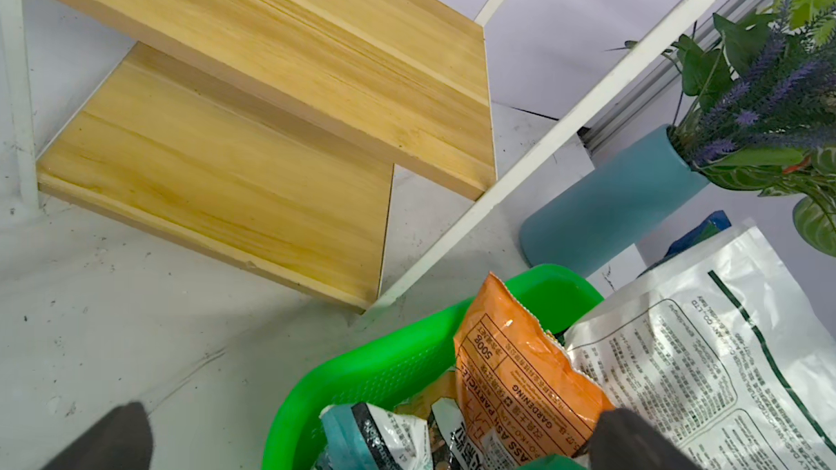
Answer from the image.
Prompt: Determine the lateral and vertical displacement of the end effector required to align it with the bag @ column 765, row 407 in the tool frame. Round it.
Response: right 10 inches, then down 7 inches

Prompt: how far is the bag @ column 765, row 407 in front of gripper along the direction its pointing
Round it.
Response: about 5 inches

